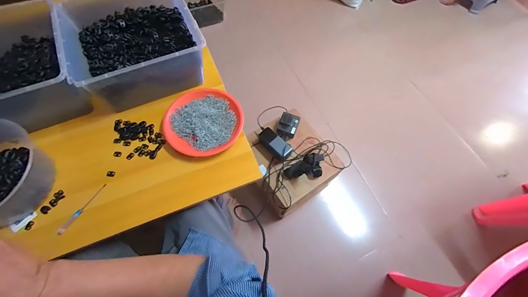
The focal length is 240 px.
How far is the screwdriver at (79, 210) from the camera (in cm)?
50.7
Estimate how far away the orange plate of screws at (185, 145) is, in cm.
59.5
